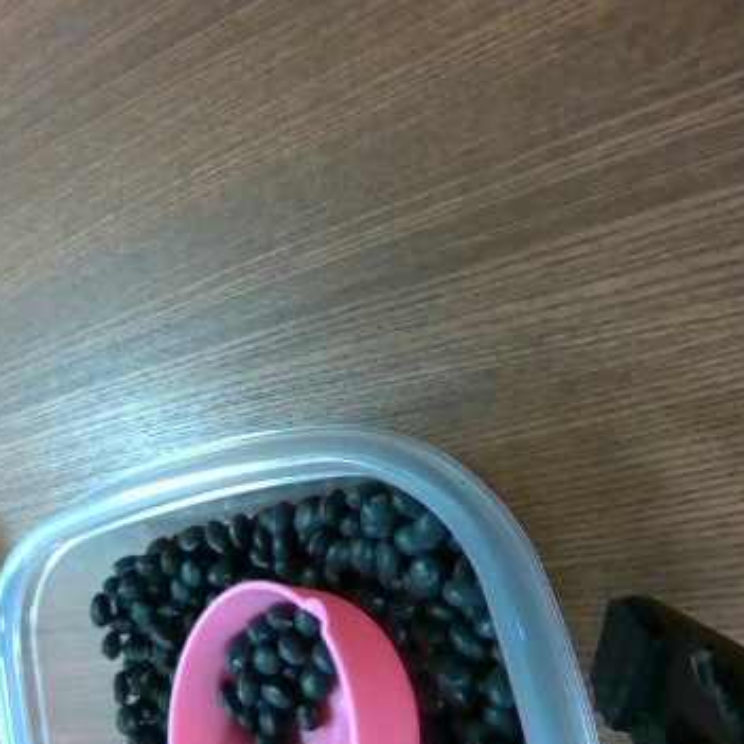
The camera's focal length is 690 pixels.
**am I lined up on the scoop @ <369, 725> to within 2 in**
No.

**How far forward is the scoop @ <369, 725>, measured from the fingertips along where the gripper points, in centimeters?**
The scoop @ <369, 725>: 3.8 cm.

